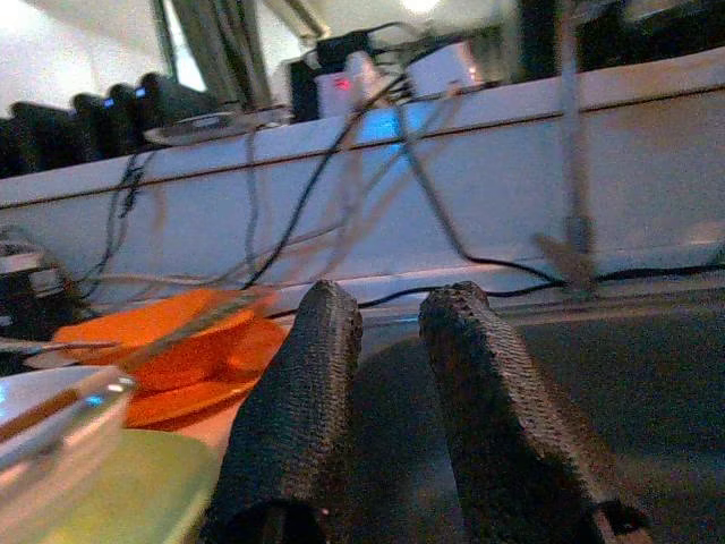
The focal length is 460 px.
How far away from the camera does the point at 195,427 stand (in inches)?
12.37

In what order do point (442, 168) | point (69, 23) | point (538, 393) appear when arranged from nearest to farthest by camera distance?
point (538, 393) → point (442, 168) → point (69, 23)

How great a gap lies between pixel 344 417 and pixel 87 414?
17.5cm

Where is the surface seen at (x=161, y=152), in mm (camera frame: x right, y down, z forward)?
(-253, -139, 558)

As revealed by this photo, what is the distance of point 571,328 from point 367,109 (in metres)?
0.31

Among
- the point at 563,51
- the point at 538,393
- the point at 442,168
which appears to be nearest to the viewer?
the point at 538,393

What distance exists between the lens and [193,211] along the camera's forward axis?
57.8 cm

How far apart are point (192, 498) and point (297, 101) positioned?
49.2 cm

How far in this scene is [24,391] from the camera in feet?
0.77

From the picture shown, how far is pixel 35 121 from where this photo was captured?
63.7cm

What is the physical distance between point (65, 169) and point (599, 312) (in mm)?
672

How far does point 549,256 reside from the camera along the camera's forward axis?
44.0 cm

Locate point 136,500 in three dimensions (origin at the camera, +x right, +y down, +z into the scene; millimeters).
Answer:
(-110, 114, 214)

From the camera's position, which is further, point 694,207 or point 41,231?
point 41,231

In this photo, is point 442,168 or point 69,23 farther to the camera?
point 69,23

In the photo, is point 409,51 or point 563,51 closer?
point 563,51

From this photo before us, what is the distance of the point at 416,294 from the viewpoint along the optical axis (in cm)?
53.6

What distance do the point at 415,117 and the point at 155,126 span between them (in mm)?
364

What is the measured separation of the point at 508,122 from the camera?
1.567 ft

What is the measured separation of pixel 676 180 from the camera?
0.46m

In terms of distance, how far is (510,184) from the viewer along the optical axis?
0.49 meters

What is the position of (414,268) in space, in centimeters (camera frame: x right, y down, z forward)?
(6.1, 0.5, 54.7)
